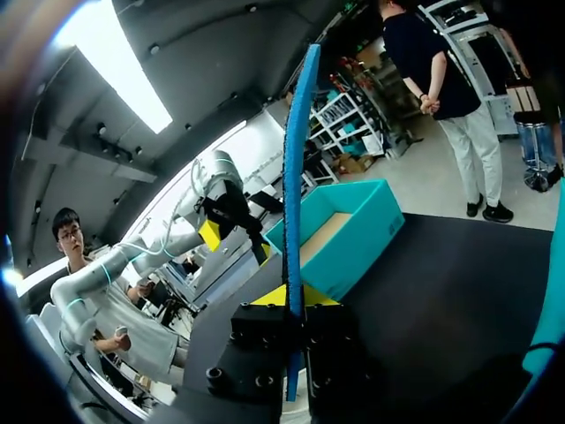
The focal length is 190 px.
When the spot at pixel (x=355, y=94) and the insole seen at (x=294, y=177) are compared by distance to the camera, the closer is the insole seen at (x=294, y=177).
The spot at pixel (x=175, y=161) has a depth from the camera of 3.92 metres.
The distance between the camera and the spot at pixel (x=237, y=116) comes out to 4.27 metres.
